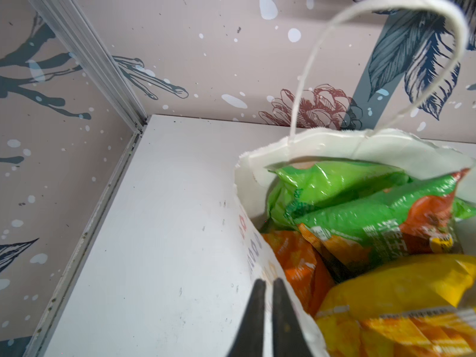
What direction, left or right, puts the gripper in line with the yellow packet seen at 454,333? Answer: Relative to the gripper, the yellow packet seen at 454,333 is on the right.
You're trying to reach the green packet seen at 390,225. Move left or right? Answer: To bring the tool in line with the green packet seen at 390,225, nudge it right.
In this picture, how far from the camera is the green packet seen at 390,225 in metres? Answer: The picture puts the green packet seen at 390,225 at a depth of 0.171 metres.
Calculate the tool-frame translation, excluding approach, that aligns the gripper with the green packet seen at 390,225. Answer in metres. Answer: In the gripper's own frame, pointing the fingers straight at the green packet seen at 390,225 calls for a shift of 0.105 metres right and 0.025 metres down.
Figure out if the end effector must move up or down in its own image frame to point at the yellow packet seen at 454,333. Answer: Seen from the hand camera, aiming at the yellow packet seen at 454,333 calls for a shift down.
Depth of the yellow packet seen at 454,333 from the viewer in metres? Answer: Along the camera's viewing axis, the yellow packet seen at 454,333 is 0.107 metres out.
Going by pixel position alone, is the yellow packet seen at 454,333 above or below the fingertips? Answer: In the 2D image, the yellow packet seen at 454,333 is below the fingertips.
